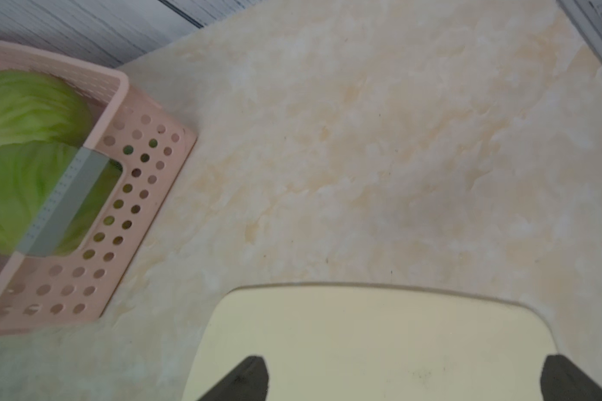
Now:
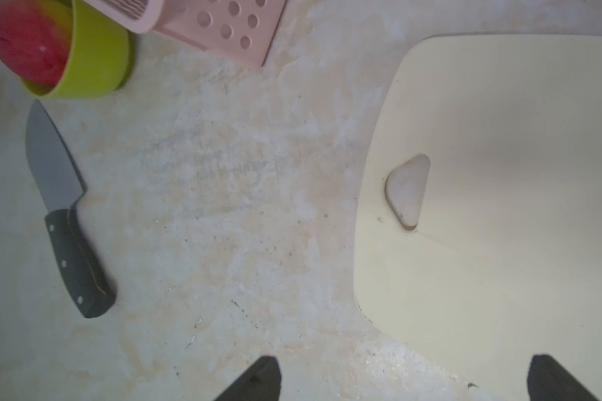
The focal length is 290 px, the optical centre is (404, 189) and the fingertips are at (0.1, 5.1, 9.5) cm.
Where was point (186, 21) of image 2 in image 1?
[10, 318]
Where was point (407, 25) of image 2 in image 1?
[221, 279]
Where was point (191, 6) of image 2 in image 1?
[18, 305]
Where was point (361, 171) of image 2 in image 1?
out of view
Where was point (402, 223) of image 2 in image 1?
out of view
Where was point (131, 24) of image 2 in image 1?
out of view
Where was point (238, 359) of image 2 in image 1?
out of view
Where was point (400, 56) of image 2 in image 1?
[215, 304]
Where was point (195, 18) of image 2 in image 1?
[22, 312]
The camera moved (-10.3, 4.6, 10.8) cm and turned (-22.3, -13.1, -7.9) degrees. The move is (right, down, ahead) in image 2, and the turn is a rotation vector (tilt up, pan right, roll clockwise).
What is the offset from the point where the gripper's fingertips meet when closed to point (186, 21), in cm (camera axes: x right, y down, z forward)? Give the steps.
In image 1: (10, 318)
Lens distortion: small, but non-square pixels can throw off triangulation
Estimated depth ≈ 17.2 cm
Right of the camera ≈ -12.9 cm
Down from the camera ≈ -9.3 cm
From the fingertips = (right, down, depth) - fingertips = (-12.9, -9.3, 17.2) - (0.1, 5.1, 9.5) = (-13.0, -14.4, 7.7) cm
Is that point where the fingertips would close? no
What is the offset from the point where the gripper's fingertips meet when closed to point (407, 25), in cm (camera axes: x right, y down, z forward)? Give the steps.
In image 1: (221, 279)
Lens distortion: small, but non-square pixels can throw off triangulation
Estimated depth ≈ 18.6 cm
Right of the camera ≈ 0.2 cm
Down from the camera ≈ -9.8 cm
From the fingertips = (right, down, depth) - fingertips = (0.2, -9.8, 18.6) - (0.1, 5.1, 9.5) = (0.1, -14.9, 9.1) cm
Is that point where the fingertips would close? no
